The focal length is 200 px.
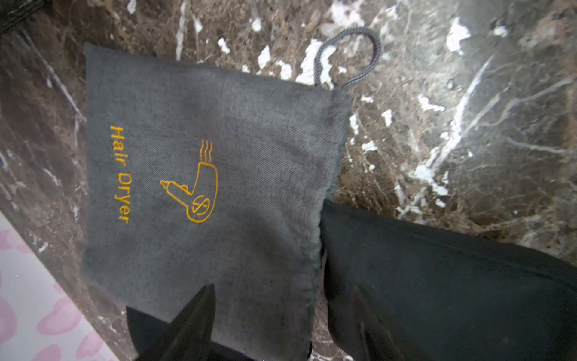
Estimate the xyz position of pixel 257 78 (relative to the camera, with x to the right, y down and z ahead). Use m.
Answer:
(-0.017, -0.068, 0.145)

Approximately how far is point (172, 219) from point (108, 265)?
0.245 ft

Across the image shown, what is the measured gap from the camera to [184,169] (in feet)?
0.569

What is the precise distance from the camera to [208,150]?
0.163 meters

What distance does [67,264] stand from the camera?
1.083 ft

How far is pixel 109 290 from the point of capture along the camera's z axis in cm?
18.0

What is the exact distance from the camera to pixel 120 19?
0.565ft

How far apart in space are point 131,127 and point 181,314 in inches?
6.44

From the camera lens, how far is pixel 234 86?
0.143m

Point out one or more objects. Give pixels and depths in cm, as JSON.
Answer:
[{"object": "bulging black pouch", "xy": [437, 281], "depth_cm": 11.4}]

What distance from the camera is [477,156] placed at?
14.4 centimetres

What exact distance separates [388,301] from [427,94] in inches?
5.12

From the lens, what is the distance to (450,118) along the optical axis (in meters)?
0.140

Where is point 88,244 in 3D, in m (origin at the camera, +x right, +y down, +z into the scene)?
(-0.191, 0.060, 0.199)

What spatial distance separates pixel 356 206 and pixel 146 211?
0.190m

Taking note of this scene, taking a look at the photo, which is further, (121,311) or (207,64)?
(121,311)

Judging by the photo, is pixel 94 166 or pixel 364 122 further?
pixel 94 166

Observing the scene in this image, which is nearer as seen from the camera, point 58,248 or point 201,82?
point 201,82
